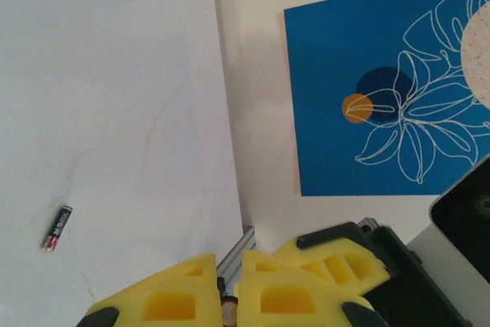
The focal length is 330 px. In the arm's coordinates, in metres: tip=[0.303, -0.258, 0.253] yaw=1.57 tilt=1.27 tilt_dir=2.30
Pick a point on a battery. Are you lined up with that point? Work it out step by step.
Battery: pixel (52, 237)
Spot straight below the gripper: left of the image
Error right in the image ≈ 0.128 m
Error up in the image ≈ 0.004 m
Image right, in the arm's axes = (cos(yaw), sin(yaw)) = (cos(1.57), sin(1.57)) = (0.001, 1.000)
Image up, in the arm's axes = (-sin(yaw), cos(yaw)) = (-1.000, 0.001)
Move = error right * image right + error up * image up = 0.128 * (0.001, 1.000) + 0.004 * (-1.000, 0.001) = (-0.004, 0.128) m
New position = tip + move = (0.303, -0.258) + (-0.004, 0.128) = (0.299, -0.130) m
Distance to move = sqrt((-0.004)^2 + 0.128^2) = 0.128 m
Lined up (within 0.02 m)? 0.128 >= 0.02, so no
